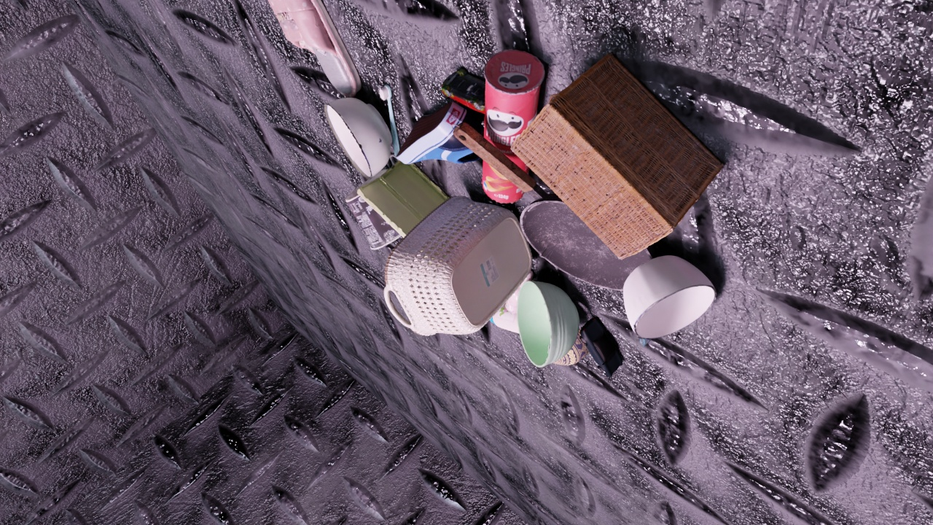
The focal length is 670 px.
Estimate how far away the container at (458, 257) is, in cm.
111.5
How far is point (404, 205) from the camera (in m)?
1.197
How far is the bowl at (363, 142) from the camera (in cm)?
121.0
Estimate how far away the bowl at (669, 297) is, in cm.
87.0
